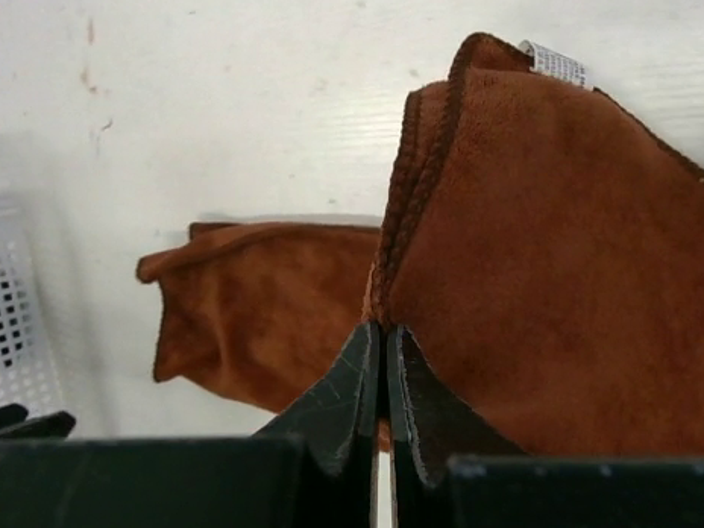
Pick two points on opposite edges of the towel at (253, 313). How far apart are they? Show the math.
True size: about 12.1 cm
Endpoints: (249, 403), (258, 224)
Size in the image = sqrt((258 - 249)^2 + (403 - 224)^2) = 179 px
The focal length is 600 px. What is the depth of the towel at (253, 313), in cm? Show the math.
Depth = focal length * true size / size in the image = 600 * 12.1 / 179 = 40.6 cm
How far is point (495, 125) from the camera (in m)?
0.17
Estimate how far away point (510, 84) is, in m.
0.18
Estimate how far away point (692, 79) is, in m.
0.25
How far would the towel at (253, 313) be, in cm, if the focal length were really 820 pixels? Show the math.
Depth = focal length * true size / size in the image = 820 * 12.1 / 179 = 55.4 cm
